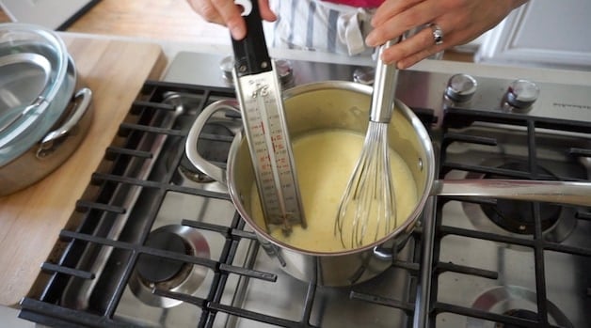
Tell me the distance from the viewpoint to the metal whisk at pixel (x=372, y=170).

57.7cm

Tell me the distance from the viewpoint to point (x=48, y=211).

60.7cm

Tell me the distance from the viewpoint to the gas burner at pixel (x=519, y=210).

56.2cm

Tell me the distance from the viewpoint to the pot handle at pixel (x=198, y=132).

49.5cm

Tell me the distance from the viewpoint to the whisk handle at pixel (x=384, y=87).

47.4cm

Tell me the distance from the viewpoint to point (x=478, y=88).

65.0cm

Distance of point (x=144, y=49) from the lens?

75.0cm

How far does point (x=217, y=51) lie from the point of view of this shot?

75.5cm

